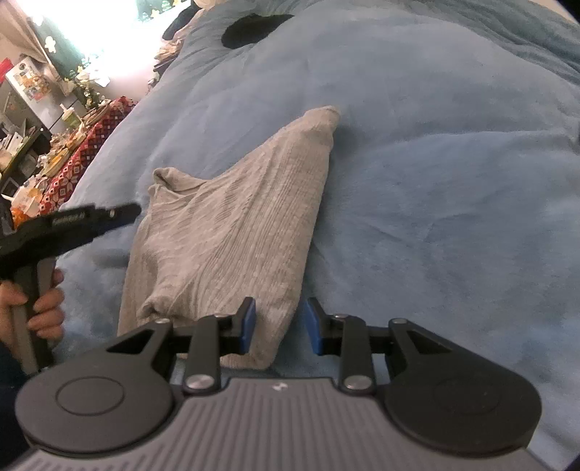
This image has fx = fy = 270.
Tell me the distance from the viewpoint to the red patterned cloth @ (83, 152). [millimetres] 1075 millimetres
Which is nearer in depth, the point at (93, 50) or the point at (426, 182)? the point at (426, 182)
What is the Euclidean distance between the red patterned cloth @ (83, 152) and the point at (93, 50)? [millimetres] 1549 millimetres
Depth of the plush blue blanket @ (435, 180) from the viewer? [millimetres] 169 millimetres
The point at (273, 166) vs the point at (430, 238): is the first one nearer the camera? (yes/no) no
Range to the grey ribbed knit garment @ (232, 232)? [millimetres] 185 millimetres
